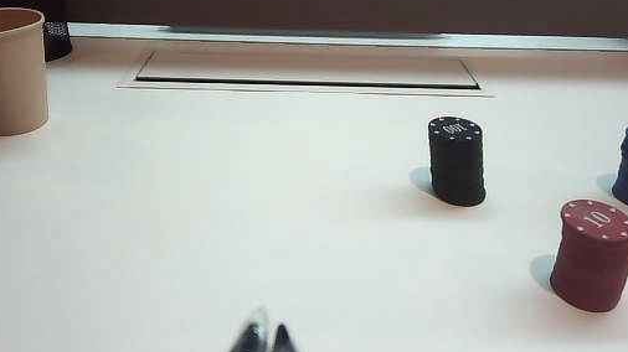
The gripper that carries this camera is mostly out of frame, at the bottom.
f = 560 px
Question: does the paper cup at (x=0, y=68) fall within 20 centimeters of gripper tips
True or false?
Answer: False

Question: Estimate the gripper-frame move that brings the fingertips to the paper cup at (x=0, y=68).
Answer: Left: 25.3 centimeters; down: 10.6 centimeters; forward: 35.6 centimeters

